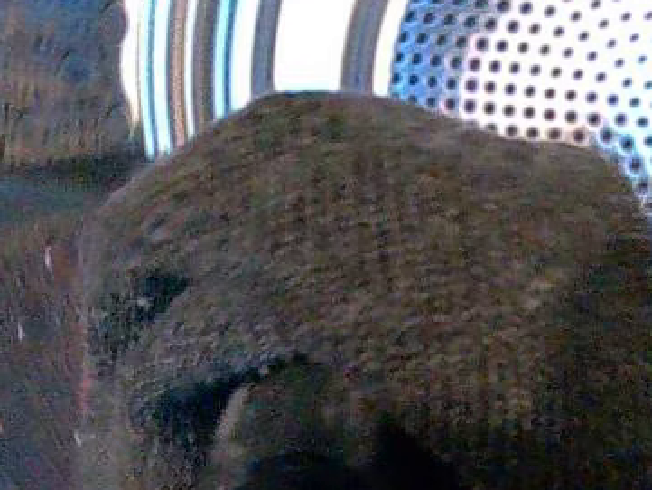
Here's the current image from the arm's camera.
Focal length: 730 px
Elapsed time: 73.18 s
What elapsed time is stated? The stated elapsed time is 73.18 seconds.
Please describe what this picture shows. The picture shows a close view of dark, ribbed brownish fabric in front of a shiny metal drum with many small holes, with other dark fabric along the left side.
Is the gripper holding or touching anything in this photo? No gripper fingers can be clearly seen, so it is not possible to tell whether anything is being held or touched.
What's the z-distance of point (44, 11) from the camera in cm? Just the number. 38.7
Does the dark knitted garment near (365, 319) or point (636, 11) sit farther from the camera? point (636, 11)
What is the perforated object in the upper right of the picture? A metal appliance drum
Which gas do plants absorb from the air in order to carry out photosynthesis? Plants absorb carbon dioxide from the air for photosynthesis.
